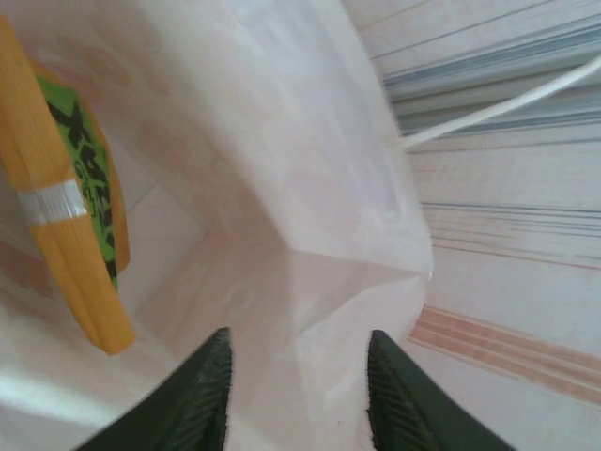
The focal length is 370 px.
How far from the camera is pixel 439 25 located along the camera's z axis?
1.230 ft

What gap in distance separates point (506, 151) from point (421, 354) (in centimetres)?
20.6

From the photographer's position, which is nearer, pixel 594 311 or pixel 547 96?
pixel 594 311

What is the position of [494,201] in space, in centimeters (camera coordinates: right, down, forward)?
(17.0, -1.9, 31.8)

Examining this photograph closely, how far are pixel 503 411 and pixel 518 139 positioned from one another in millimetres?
240

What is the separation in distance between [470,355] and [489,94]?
0.877 feet

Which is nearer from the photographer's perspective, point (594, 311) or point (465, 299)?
point (594, 311)

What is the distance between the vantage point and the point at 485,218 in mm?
314

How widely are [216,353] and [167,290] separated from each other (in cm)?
30.7

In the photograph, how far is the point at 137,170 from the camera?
343 mm

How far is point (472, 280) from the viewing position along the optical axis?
28.8cm

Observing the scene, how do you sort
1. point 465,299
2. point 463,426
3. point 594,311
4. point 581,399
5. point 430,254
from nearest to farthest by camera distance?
point 463,426
point 581,399
point 594,311
point 465,299
point 430,254

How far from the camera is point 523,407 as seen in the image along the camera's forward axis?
0.220 metres

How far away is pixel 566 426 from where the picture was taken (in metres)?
0.204

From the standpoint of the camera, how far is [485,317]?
0.266 m

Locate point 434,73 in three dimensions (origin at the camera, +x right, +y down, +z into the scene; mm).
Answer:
(156, -171, 421)

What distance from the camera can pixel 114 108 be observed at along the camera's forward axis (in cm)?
30.3

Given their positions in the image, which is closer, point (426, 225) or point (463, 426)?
point (463, 426)

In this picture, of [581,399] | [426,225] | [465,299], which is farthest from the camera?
[426,225]

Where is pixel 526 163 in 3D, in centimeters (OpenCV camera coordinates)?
(20.0, -5.2, 32.2)

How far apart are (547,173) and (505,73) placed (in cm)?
12.4

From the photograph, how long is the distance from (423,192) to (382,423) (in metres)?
0.319

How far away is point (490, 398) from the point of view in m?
0.233
